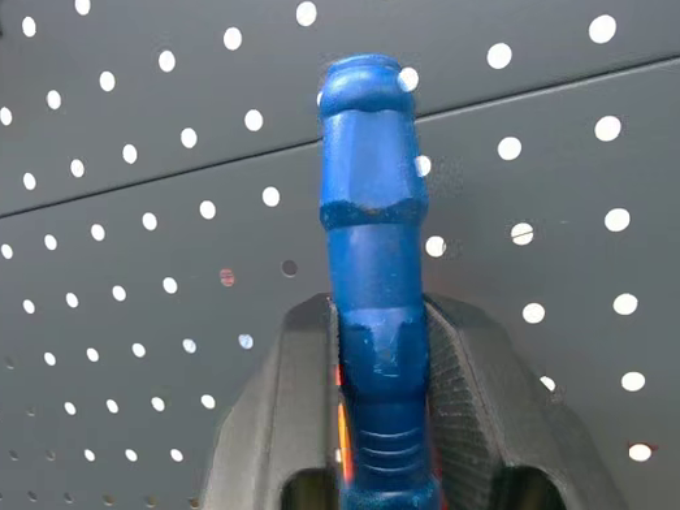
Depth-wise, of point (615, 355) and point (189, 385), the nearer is point (615, 355).
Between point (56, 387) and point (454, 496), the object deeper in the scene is point (56, 387).
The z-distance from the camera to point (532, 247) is one hundred forty millimetres.
